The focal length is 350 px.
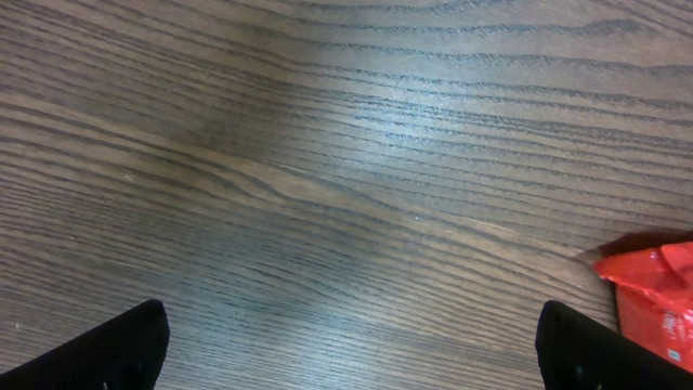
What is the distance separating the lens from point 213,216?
17.9 centimetres

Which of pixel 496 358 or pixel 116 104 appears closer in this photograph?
pixel 116 104

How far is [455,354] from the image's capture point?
210mm

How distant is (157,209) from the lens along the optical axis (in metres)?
0.175

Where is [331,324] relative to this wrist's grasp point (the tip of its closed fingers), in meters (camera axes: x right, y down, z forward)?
(-0.009, 0.039, 0.103)

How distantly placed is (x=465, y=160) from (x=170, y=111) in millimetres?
148

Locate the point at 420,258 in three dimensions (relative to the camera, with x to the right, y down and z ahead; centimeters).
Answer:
(4.0, 3.4, 19.4)

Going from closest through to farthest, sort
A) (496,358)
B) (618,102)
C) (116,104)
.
1. (116,104)
2. (618,102)
3. (496,358)

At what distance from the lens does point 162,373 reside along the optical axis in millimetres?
196

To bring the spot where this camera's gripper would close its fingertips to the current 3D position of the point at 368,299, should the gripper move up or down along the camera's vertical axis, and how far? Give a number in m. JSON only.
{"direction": "down", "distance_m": 0.024}

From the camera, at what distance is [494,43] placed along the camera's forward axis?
172mm

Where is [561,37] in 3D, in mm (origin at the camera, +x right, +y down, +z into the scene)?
(107, -79, 174)

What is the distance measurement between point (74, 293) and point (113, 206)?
53 millimetres

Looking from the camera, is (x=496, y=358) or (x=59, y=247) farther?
(x=496, y=358)

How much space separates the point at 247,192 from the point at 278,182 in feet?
0.054

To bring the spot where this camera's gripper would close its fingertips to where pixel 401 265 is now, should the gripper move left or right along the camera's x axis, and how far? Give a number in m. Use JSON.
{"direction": "right", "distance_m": 0.030}

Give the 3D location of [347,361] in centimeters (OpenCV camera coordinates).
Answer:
(-0.1, 9.6, 20.4)

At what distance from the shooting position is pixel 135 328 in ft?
0.276

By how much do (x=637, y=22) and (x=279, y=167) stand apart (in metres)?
0.195

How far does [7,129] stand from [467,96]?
0.720 ft

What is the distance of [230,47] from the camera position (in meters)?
0.162

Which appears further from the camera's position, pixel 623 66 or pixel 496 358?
pixel 496 358

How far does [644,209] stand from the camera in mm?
199

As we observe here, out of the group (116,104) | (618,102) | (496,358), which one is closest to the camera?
(116,104)

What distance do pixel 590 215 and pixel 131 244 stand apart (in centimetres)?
24.9

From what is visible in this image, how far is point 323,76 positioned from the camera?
0.169 m

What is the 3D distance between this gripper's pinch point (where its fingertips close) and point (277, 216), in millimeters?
96
